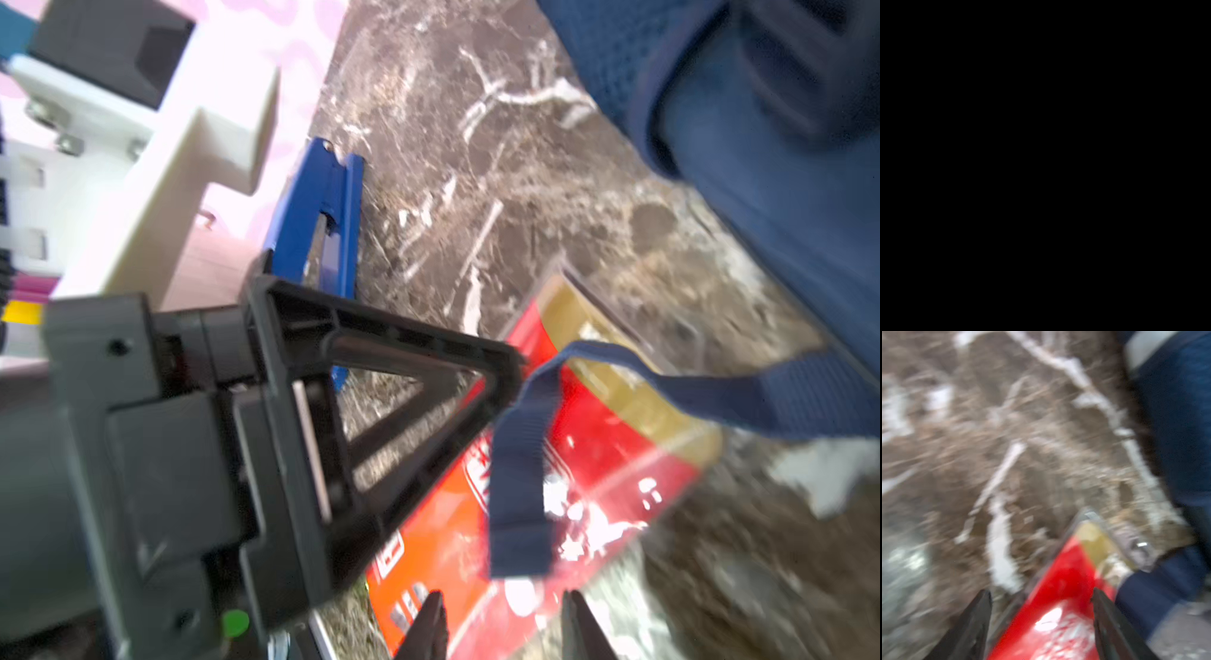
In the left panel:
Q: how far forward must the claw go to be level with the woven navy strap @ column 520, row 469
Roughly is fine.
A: 0.05m
